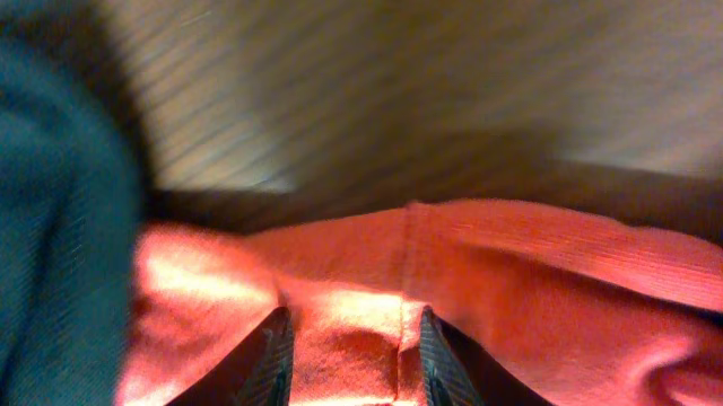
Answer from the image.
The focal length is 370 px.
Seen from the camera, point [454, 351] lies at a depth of 70 mm.
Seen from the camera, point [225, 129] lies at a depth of 82 mm.
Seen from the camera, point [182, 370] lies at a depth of 114 mm.
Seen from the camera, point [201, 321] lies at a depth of 109 mm.
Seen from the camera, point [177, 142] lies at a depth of 87 mm.
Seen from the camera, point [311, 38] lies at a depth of 71 mm.
